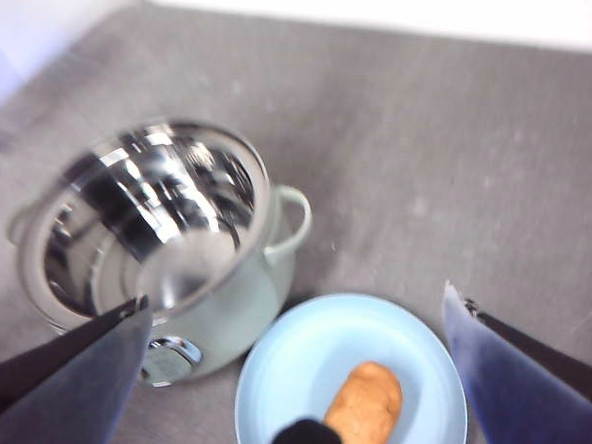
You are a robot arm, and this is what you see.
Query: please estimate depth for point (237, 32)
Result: Looks like 31.2 in.
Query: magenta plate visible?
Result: no
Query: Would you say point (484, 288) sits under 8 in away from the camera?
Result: no
